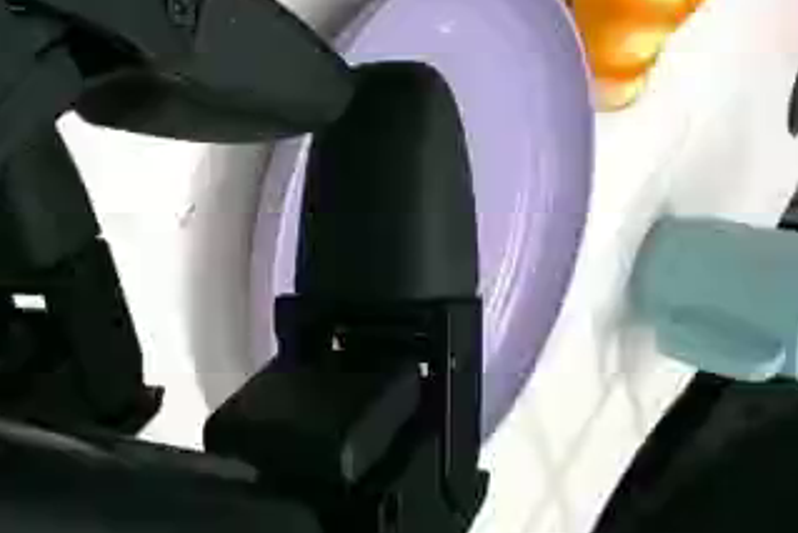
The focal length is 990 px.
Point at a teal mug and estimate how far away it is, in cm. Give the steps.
Location: (739, 299)
Edge pixels: (726, 376), (746, 227)
Apparent size = √((746 - 726)² + (376 - 227)²) = 150 px
Physical size ≈ 8.0 cm
Depth = focal length · physical size / apparent size = 990 · 8.0 / 150 = 52.8 cm
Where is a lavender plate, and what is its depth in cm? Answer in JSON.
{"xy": [481, 18], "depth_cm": 34.9}
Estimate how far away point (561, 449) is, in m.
0.53
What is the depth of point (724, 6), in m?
0.55
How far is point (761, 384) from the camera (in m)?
1.05
